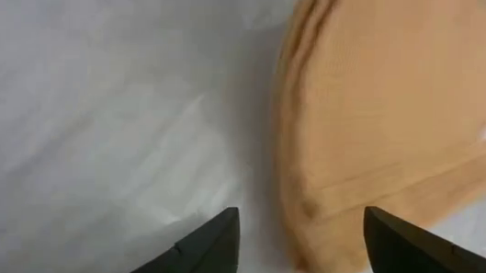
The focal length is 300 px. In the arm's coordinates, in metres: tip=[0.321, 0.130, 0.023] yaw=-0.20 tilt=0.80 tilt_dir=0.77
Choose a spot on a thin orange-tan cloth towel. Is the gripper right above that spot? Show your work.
Thin orange-tan cloth towel: at (419, 102)
Going straight down, the gripper lands at: (262, 223)
Error right in the picture: about 0.143 m
Error up in the picture: about 0.102 m
Picture right, in the arm's axes = (cos(yaw), sin(yaw)) = (cos(-0.20), sin(-0.20)) = (0.980, -0.199)
Picture up, in the arm's axes = (-sin(yaw), cos(yaw)) = (0.199, 0.980)
Move = error right * picture right + error up * picture up = 0.143 * (0.980, -0.199) + 0.102 * (0.199, 0.980) = (0.160, 0.072) m
New position = tip + move = (0.321, 0.130) + (0.160, 0.072) = (0.481, 0.202) m
Distance to move = sqrt(0.160^2 + 0.072^2) = 0.175 m
Lined up (within 0.02 m)? 0.175 >= 0.02, so no
